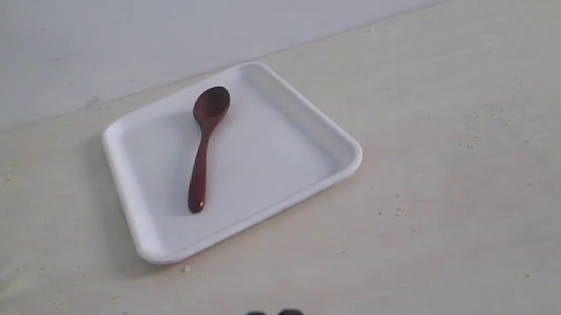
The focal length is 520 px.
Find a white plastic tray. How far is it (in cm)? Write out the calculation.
Pixel: (276, 151)
Edges: (122, 202), (317, 109)
Apparent span = sqrt((317 - 122)**2 + (202 - 109)**2) = 216 px
Real span ~ 19.8 cm
Depth = focal length * real span / apparent span = 520 * 19.8 / 216 = 47.7 cm
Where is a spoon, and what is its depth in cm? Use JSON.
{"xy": [211, 107], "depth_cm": 54.7}
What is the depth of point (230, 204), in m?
0.430
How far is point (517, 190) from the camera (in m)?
0.361
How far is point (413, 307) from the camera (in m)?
0.312
